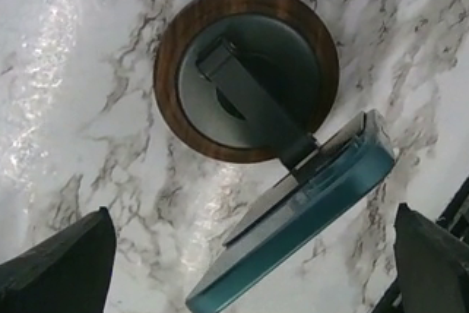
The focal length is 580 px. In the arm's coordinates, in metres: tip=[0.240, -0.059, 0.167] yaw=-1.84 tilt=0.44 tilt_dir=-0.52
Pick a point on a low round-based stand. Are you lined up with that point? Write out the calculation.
Low round-based stand: at (271, 34)
Where the gripper would land: (253, 226)
Gap right in the picture ≈ 0.020 m
Gap up in the picture ≈ 0.014 m
Picture right, in the arm's axes = (cos(yaw), sin(yaw)) = (cos(-1.84), sin(-1.84)) = (-0.266, -0.964)
Picture up, in the arm's axes = (-sin(yaw), cos(yaw)) = (0.964, -0.266)
Move = gap right × picture right + gap up × picture up = 0.020 × (-0.266, -0.964) + 0.014 × (0.964, -0.266) = (0.008, -0.023) m
New position = tip + move = (0.240, -0.059) + (0.008, -0.023) = (0.248, -0.082) m
Length of the move = √(0.008² + (-0.023)²) = 0.024 m
Lined up (within 0.02 m)? 0.024 ≥ 0.02, so no
